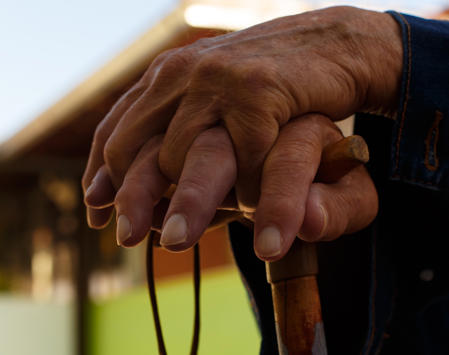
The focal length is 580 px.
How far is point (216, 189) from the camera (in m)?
0.24
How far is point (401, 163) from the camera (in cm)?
29.1
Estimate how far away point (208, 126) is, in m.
0.27
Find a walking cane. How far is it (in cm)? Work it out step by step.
Location: (305, 266)
Endpoints: (285, 353), (344, 139)
Span in the image = sqrt((344 - 285)^2 + (353 - 139)^2) = 222 px
True span: about 10.2 cm
Distance from the camera = focal length * true span / span in the image = 580 * 10.2 / 222 = 26.6 cm
